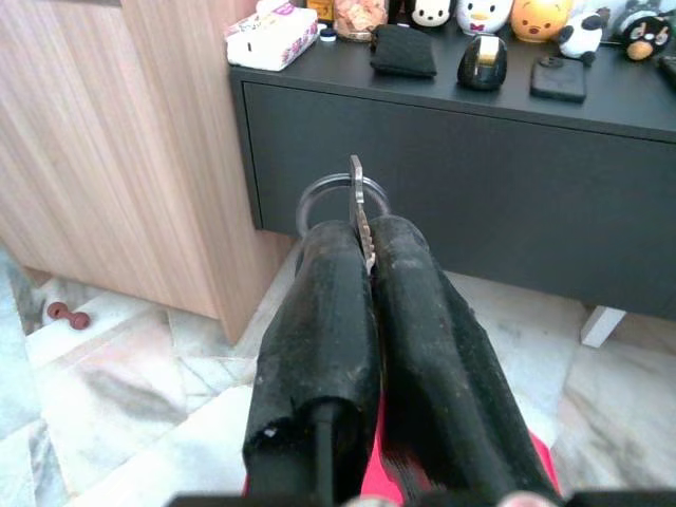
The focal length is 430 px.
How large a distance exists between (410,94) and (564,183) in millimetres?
268

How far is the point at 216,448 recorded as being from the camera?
795mm

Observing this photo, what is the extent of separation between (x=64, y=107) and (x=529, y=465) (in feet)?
2.390

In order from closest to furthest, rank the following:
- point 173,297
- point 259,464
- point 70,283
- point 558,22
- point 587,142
point 259,464
point 587,142
point 558,22
point 173,297
point 70,283

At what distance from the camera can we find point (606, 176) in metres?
0.615

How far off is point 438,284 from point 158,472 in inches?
34.29

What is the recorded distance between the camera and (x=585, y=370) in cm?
91.3

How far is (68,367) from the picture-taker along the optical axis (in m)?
0.907

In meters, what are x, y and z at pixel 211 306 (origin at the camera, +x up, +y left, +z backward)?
(-0.121, 0.253, -0.866)

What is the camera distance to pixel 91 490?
0.744 m

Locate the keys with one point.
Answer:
(357,200)

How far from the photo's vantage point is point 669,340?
0.966 meters

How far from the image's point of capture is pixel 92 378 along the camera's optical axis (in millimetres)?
888

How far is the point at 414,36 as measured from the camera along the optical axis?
27.77 inches

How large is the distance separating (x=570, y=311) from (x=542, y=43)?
0.611 metres

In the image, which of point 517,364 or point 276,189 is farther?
point 517,364

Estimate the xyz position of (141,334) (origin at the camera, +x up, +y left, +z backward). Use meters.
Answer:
(-0.198, 0.442, -0.964)

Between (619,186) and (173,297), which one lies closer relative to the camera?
(619,186)
